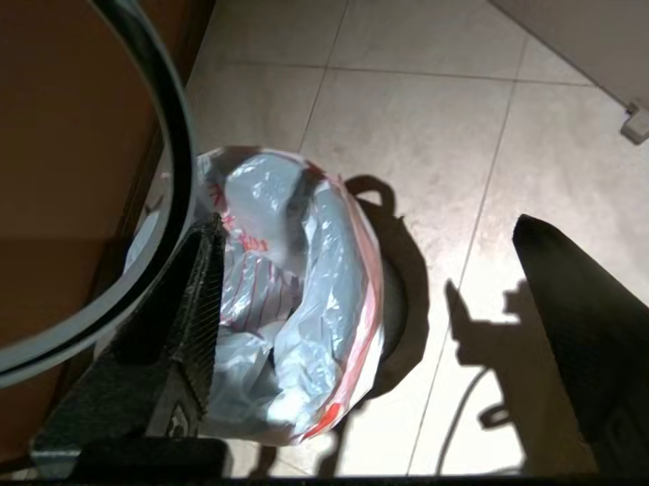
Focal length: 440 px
<question>Which of the new bag @ (285, 270) and the spot at pixel (549, 154) is at the greater distance from the camera?</question>
<answer>The spot at pixel (549, 154)</answer>
<question>I'd like to know the distance between the spot at pixel (549, 154) and the new bag @ (285, 270). Roughly is fine.</question>
<answer>15 inches</answer>
<question>how far away is the spot at pixel (558, 418) from the spot at pixel (260, 57)
Roughly is fine.</question>
<answer>30 inches</answer>
<question>The spot at pixel (260, 57) and the spot at pixel (433, 270): which one is nearer to the camera?</question>
<answer>The spot at pixel (433, 270)</answer>
<question>The spot at pixel (478, 21) — depth? Roughly is fine.</question>
<answer>25 inches</answer>
<question>What depth would a depth sensor at the camera report for the spot at pixel (422, 314)? Roughly is fine.</question>
<answer>23 inches</answer>
